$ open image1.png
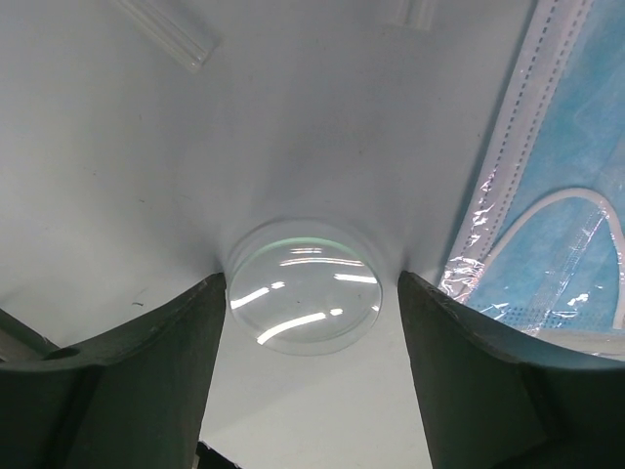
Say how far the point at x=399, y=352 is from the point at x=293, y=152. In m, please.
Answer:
~0.104 meters
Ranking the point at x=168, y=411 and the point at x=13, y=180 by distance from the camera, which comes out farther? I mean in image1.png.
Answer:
the point at x=13, y=180
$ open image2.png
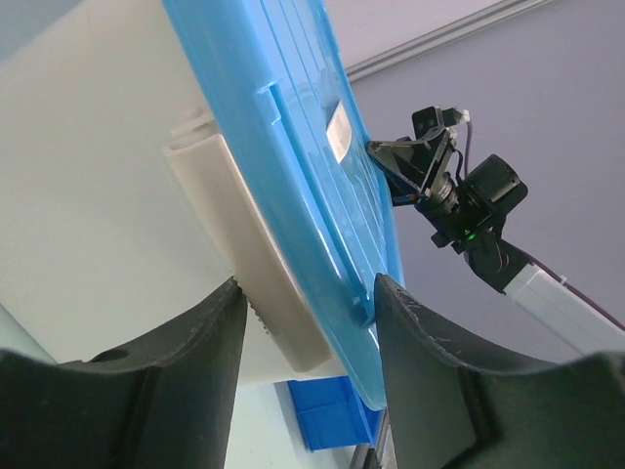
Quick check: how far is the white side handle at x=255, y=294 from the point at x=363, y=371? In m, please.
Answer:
~0.056 meters
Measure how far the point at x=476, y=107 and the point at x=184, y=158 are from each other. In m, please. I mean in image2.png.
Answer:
~0.855 meters
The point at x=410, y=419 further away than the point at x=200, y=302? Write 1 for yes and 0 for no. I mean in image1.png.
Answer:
1
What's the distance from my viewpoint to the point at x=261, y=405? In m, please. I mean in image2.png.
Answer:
~0.402 meters
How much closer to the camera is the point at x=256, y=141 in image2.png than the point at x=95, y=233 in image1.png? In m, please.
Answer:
0.028 meters
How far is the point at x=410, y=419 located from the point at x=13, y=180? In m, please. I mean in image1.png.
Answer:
~0.205 meters
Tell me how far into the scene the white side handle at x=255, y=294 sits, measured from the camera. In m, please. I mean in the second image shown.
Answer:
~0.133 meters
